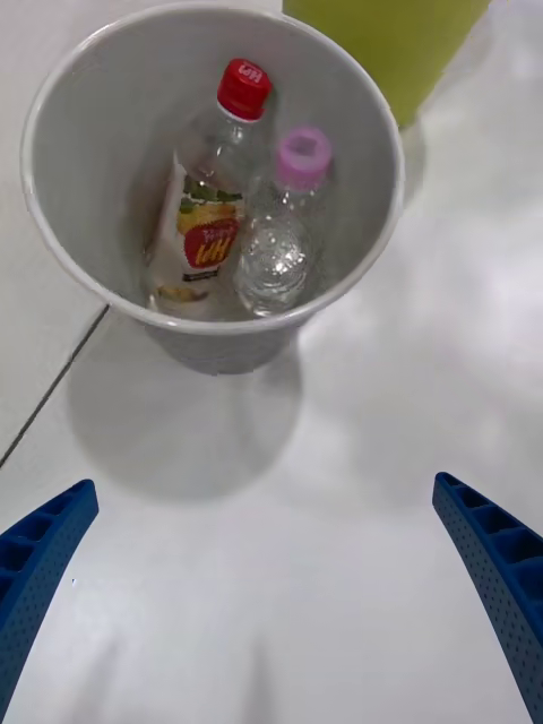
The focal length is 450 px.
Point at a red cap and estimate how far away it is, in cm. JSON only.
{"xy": [242, 88], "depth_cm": 28.1}
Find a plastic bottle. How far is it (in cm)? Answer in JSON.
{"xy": [285, 224], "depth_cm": 31.3}
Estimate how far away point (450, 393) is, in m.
0.460
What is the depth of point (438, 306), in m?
0.481
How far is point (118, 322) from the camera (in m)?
0.447
